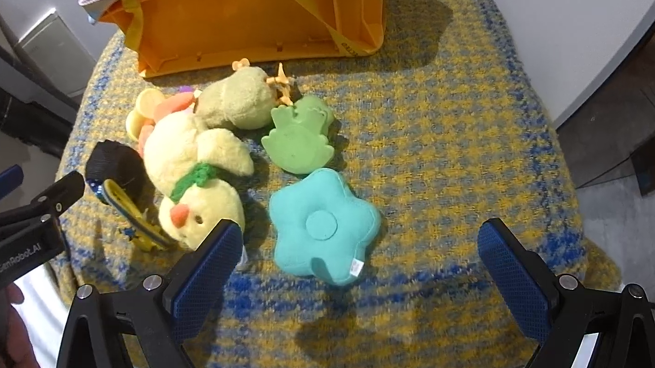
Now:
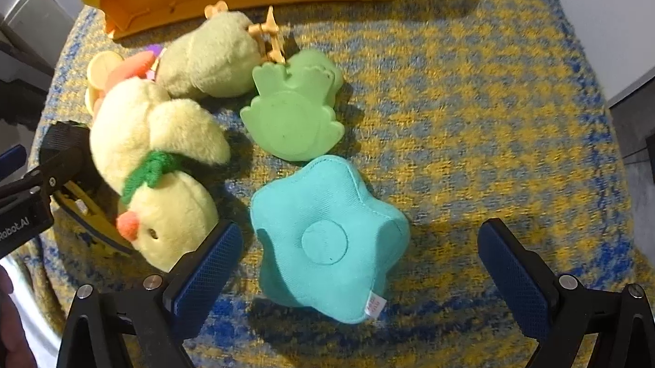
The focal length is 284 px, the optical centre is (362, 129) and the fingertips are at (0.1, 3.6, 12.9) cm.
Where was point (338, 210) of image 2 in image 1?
[330, 203]
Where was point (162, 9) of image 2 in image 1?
[189, 57]
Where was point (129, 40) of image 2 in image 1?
[159, 80]
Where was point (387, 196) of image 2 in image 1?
[365, 197]
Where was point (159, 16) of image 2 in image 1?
[186, 62]
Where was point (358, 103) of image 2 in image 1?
[345, 134]
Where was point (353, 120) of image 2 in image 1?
[341, 146]
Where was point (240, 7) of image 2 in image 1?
[256, 61]
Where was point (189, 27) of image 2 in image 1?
[214, 74]
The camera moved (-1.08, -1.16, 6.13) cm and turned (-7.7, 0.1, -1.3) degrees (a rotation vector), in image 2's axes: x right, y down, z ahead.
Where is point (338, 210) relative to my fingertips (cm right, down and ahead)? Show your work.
Same point in image 1: (330, 203)
Lens distortion: small
With the camera's turn undone = (330, 203) rotated by (7.7, -0.1, 1.3) degrees = (329, 163)
Shift in y = 163 - 210 = -47 px
Pixels from centre = 163 - 129 = 34 px
Depth = (focal length * move down - pixels from centre * move ahead) / shift = (284 * (-1.16) - 34 * 6.13) / (-47) = (-329.44 - 208.42) / (-47) = -537.86 / (-47) = 11.4 cm
Right of the camera ~ -1.0 cm
Down from the camera ~ 3.4 cm
From the fingertips = (right, down, depth) - fingertips = (-1.0, 3.4, 11.4) - (0.1, 3.6, 12.9) = (-1.1, -0.2, -1.5) cm
Would the fingertips close on that exact spot? yes
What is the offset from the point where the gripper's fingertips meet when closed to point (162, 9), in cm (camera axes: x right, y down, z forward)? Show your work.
Same point in image 1: (189, 57)
Lens distortion: too large to triangulate
Estimated depth ~ 18.2 cm
Right of the camera ~ -17.2 cm
Down from the camera ~ -10.3 cm
From the fingertips = (right, down, depth) - fingertips = (-17.2, -10.3, 18.2) - (0.1, 3.6, 12.9) = (-17.3, -13.9, 5.3) cm
Would the fingertips close on that exact spot? no
